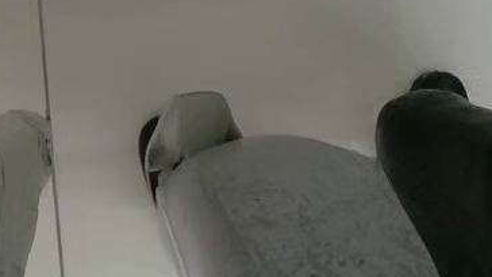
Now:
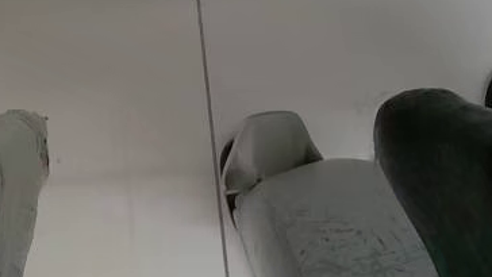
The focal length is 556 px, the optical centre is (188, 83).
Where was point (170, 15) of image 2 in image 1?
[13, 8]
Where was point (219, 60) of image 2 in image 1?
[60, 52]
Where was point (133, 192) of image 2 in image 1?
out of view
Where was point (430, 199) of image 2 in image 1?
on the gripper
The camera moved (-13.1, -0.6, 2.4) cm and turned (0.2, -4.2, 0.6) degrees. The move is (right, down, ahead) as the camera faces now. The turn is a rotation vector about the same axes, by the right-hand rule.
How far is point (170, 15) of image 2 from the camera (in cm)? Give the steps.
Match in image 1: (13, 8)
Lens distortion: small
Without the rotation = (13, 8) rotated by (-0.2, 4.2, -0.6) degrees = (56, 13)
Disparity in x = 56 - 170 = -114 px
Pixels from centre = 56 - 188 = -132 px
Depth = (focal length * move right - pixels from centre * move ahead) / disparity = (556 * (-13.1) - (-132) * 2.4) / (-114) = (-7283.6 - (-316.8)) / (-114) = -6966.8 / (-114) = 61.1 cm
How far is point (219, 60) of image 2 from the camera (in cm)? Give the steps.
Match in image 1: (60, 52)
Lens distortion: small
Without the rotation = (60, 52) rotated by (-0.2, 4.2, -0.6) degrees = (102, 55)
Disparity in x = 102 - 219 = -117 px
Pixels from centre = 102 - 188 = -86 px
Depth = (focal length * move right - pixels from centre * move ahead) / disparity = (556 * (-13.1) - (-86) * 2.4) / (-117) = (-7283.6 - (-206.4)) / (-117) = -7077.2 / (-117) = 60.5 cm
